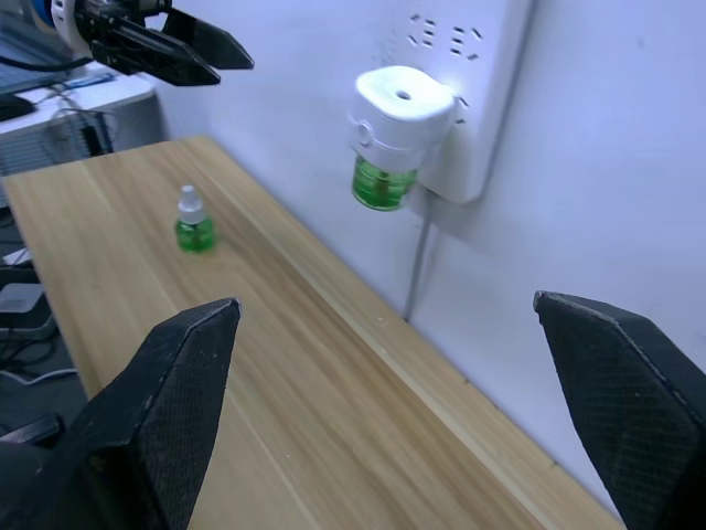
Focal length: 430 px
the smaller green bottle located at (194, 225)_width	3 cm
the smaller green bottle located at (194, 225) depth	48 cm
